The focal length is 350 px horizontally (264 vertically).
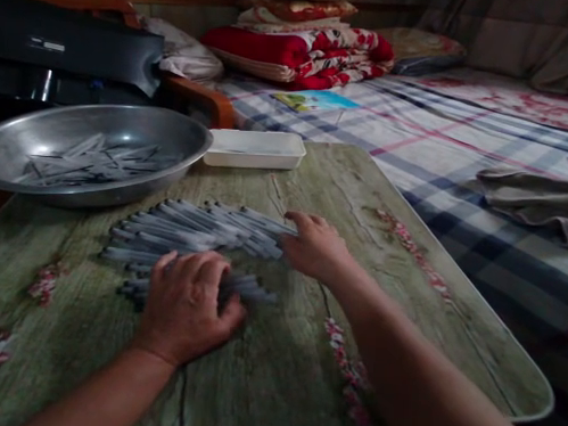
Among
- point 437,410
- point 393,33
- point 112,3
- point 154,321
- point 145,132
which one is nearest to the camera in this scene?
point 437,410

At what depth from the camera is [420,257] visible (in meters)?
0.558

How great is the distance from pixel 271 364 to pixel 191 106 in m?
1.136

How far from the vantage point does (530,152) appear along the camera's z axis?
1.003 meters

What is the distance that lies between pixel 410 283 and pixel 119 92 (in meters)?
0.995

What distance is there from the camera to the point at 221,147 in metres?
0.774

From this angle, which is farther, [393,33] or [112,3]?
[393,33]

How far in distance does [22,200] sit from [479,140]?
1.124 m

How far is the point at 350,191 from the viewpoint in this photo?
681 mm

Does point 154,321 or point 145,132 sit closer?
point 154,321

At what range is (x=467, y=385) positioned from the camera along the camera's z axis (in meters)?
0.322

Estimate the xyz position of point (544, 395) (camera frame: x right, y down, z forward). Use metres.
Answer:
(0.259, 0.237, 0.423)

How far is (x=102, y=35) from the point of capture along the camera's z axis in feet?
3.145

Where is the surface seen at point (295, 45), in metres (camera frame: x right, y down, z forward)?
(0.040, -0.753, 1.091)

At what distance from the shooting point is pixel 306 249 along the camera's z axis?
41.2 cm

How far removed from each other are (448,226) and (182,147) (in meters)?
0.552

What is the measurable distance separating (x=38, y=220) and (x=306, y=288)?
41.1 cm

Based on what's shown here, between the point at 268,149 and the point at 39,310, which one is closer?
the point at 39,310

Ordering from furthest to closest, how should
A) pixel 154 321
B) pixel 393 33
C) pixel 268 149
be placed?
pixel 393 33
pixel 268 149
pixel 154 321

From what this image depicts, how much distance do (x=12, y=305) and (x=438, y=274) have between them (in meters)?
0.534

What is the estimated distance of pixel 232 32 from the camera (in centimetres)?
124.5

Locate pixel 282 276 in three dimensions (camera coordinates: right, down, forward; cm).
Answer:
(-0.4, 10.6, 48.9)

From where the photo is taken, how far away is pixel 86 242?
0.495m
